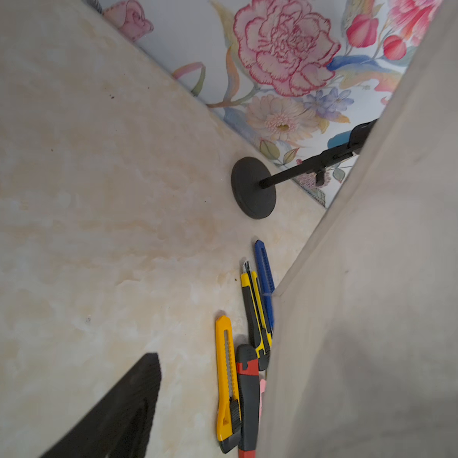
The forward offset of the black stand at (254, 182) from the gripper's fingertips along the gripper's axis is 387 mm.
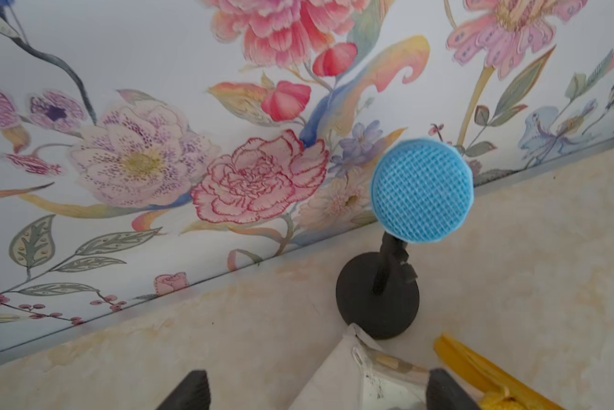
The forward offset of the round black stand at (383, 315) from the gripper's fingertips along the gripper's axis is 239 mm.
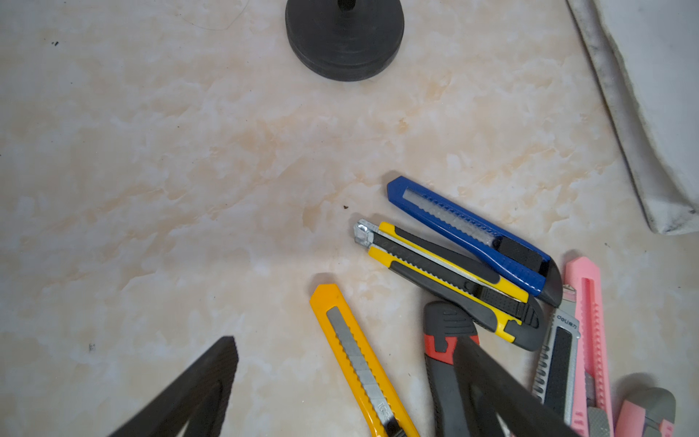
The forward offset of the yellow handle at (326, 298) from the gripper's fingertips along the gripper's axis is 73 mm.
